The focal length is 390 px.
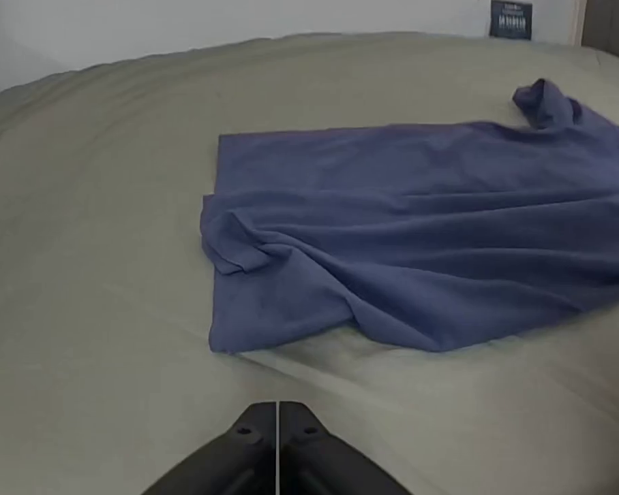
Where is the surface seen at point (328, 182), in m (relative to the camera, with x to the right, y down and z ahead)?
(0.018, -0.062, 0.369)

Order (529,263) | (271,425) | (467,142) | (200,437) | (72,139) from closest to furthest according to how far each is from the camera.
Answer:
(271,425)
(200,437)
(529,263)
(467,142)
(72,139)

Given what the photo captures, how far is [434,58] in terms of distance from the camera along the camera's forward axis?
0.736m

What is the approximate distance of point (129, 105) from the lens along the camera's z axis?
593 millimetres

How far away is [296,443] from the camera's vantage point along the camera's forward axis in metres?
0.086

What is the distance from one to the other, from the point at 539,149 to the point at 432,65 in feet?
1.237

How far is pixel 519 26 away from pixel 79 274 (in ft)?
4.750

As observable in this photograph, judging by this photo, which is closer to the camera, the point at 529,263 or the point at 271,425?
the point at 271,425

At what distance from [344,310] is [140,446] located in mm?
152

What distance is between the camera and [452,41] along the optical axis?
35.62 inches

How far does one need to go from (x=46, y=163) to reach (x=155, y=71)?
0.415 m

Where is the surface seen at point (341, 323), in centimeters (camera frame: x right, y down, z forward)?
(2.1, 5.0, 25.2)

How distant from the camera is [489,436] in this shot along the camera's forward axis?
0.621 ft

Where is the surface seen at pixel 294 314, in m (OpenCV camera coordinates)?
(-0.010, 0.045, 0.254)

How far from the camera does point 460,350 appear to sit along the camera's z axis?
234mm

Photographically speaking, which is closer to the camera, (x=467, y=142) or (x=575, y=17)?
(x=467, y=142)

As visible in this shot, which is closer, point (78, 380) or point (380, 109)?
point (78, 380)

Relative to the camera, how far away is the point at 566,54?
2.774ft

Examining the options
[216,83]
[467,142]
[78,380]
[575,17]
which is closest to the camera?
[78,380]

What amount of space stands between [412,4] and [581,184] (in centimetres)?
95.3

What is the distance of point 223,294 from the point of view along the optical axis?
0.273 metres

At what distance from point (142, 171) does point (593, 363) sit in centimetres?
46.6

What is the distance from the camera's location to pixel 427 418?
0.202 meters
